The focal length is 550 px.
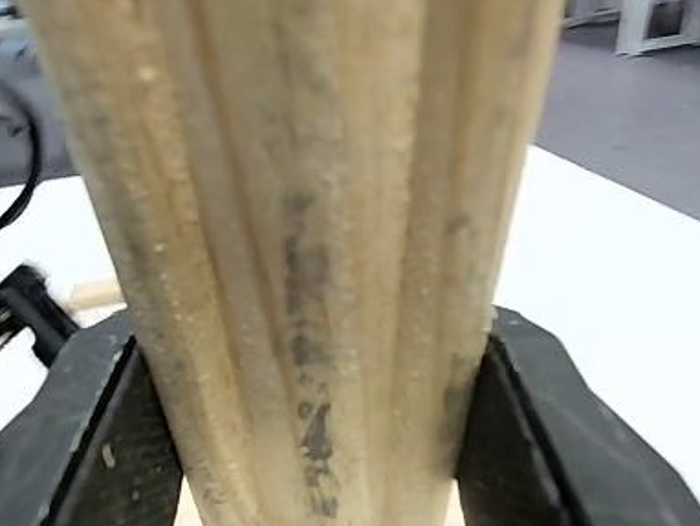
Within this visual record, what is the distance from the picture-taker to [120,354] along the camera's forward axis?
68 mm

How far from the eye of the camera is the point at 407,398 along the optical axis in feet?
0.234

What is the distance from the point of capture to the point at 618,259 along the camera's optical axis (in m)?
0.420

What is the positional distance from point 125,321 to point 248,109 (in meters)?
0.038

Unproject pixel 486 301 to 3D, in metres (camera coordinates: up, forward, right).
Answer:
(-0.005, 0.066, 0.016)

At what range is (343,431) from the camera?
7.3 cm

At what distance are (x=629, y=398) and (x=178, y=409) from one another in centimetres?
29.3

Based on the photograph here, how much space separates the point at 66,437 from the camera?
2.23 inches

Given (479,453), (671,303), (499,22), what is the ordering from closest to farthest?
(499,22) → (479,453) → (671,303)

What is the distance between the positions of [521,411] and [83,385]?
50mm

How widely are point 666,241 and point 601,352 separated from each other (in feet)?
0.507

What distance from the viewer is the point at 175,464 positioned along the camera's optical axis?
0.254ft

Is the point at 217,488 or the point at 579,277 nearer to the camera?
the point at 217,488

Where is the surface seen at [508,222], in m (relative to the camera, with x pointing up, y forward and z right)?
(0.004, 0.062, 0.017)

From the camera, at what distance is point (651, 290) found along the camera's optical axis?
1.257 feet

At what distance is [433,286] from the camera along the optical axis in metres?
0.063

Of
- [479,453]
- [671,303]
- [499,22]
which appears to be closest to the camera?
[499,22]

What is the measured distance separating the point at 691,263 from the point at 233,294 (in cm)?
43.0

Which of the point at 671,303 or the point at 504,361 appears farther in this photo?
the point at 671,303

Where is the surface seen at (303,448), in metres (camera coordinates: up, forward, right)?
(-0.025, 0.074, -0.006)

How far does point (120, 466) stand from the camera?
61 mm

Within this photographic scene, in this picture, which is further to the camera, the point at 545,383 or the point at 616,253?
the point at 616,253

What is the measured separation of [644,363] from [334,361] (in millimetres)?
312
